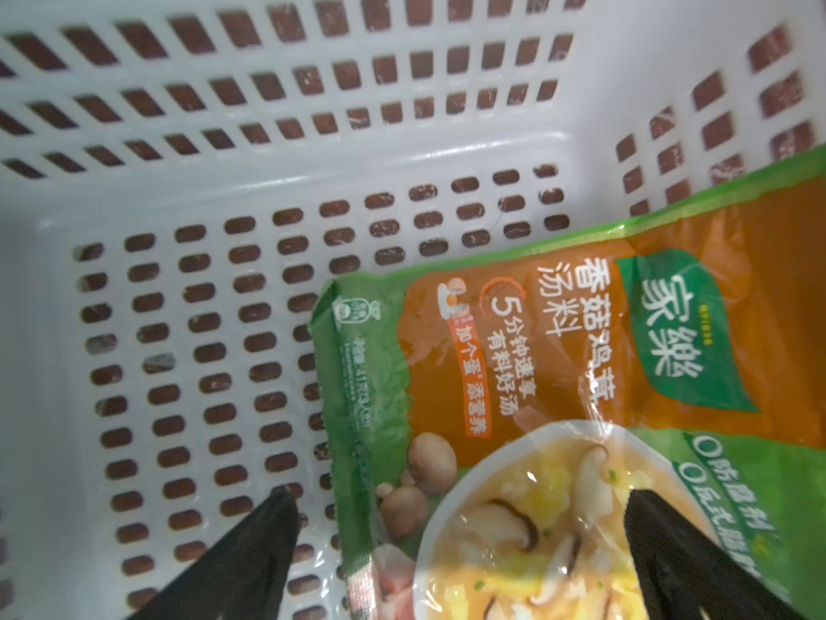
If the white basket seen at x=649, y=97 were pushed directly away from the centre of the photo, which way would it move in the image, right or left?
right
Nudging the green packet seen at x=552, y=375 so it sits further from the image's vertical centre line means moving it which way, left or right?
right
Would tapping the white basket seen at x=649, y=97 from the left move it closer to the middle of the image?
no
